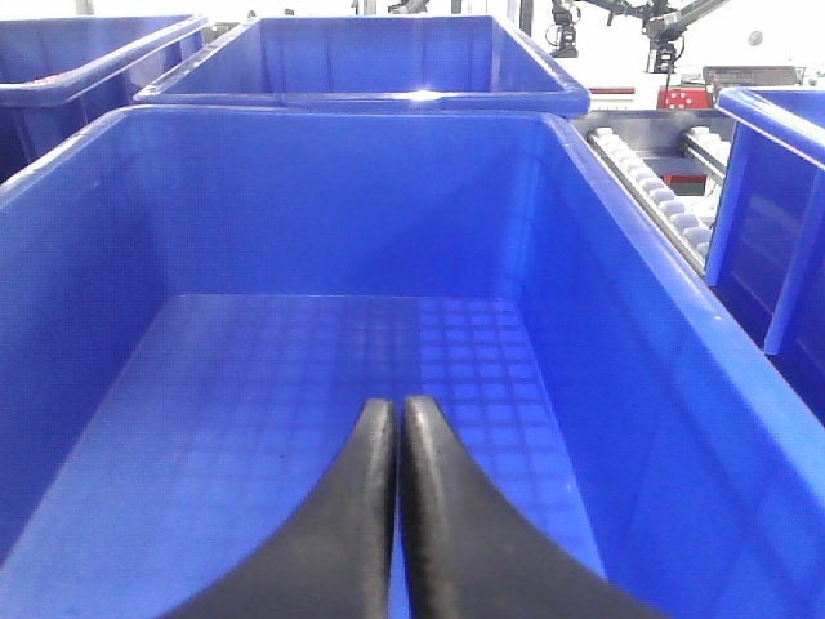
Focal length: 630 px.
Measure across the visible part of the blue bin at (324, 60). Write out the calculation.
Actual span ≈ 36.1 cm
Opposite edges: (191, 58), (558, 66)
Span in the image = √((558 - 191)² + (66 - 58)²) = 367 px
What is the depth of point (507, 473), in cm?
36.9
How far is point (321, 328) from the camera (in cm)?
50.0
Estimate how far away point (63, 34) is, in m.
0.871
